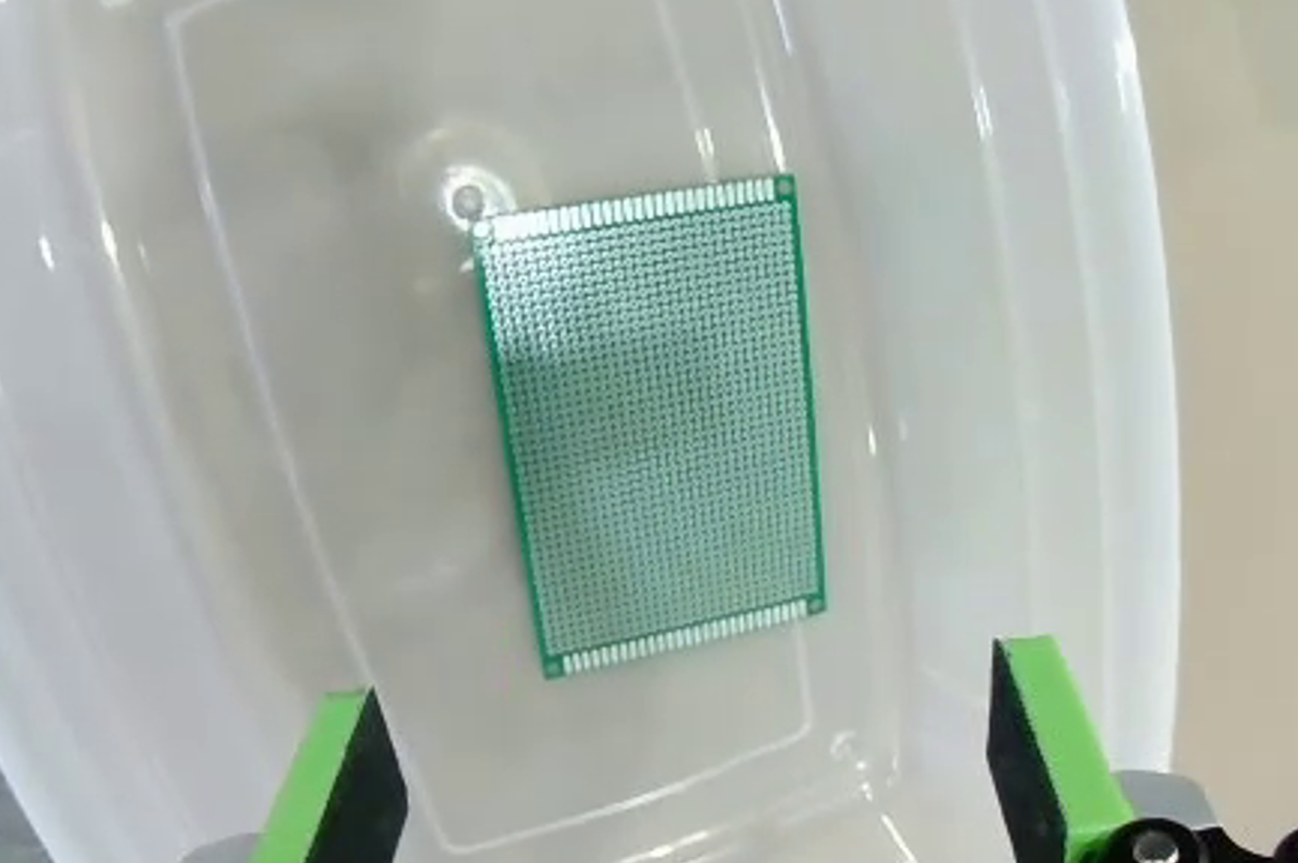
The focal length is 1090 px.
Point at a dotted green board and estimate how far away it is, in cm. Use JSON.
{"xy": [651, 310], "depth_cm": 26.5}
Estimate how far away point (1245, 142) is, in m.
0.295
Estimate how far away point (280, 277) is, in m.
0.245
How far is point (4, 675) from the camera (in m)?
0.154
